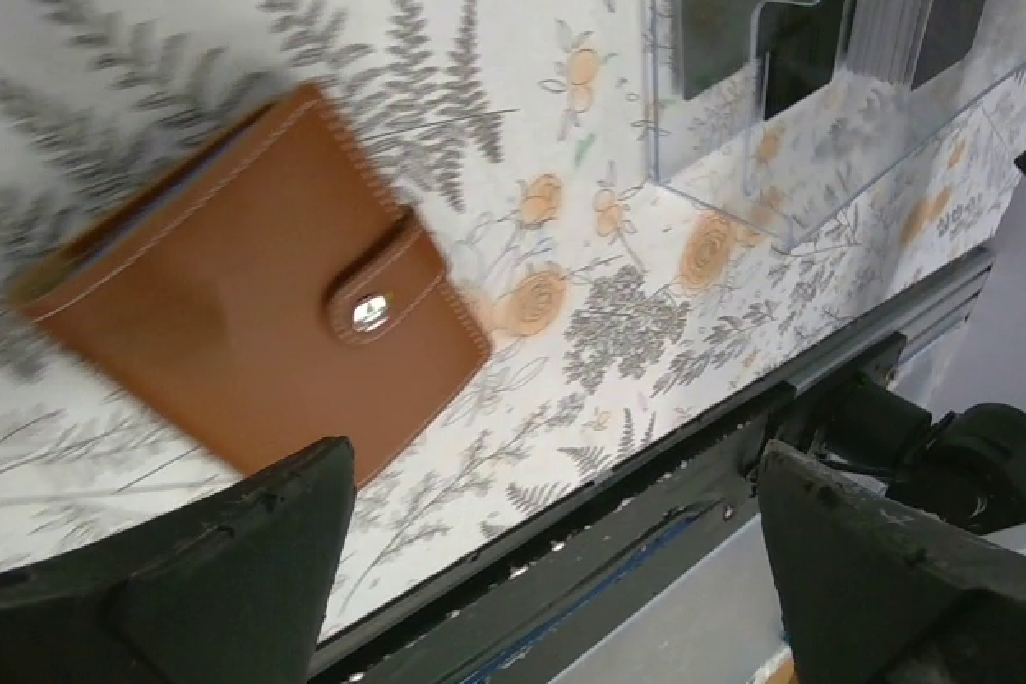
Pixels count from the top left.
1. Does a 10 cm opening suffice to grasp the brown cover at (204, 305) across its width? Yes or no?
Yes
